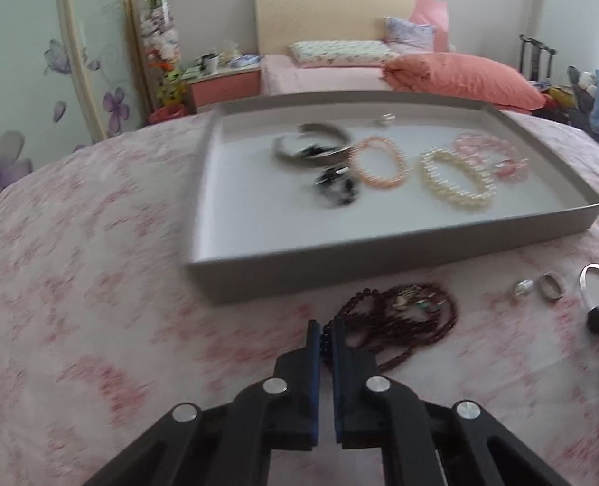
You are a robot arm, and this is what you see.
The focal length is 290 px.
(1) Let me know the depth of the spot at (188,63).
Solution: Approximately 5.6 ft.
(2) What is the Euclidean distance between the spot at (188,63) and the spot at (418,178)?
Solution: Approximately 7.0 ft.
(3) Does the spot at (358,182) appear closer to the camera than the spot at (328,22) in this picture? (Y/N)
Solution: Y.
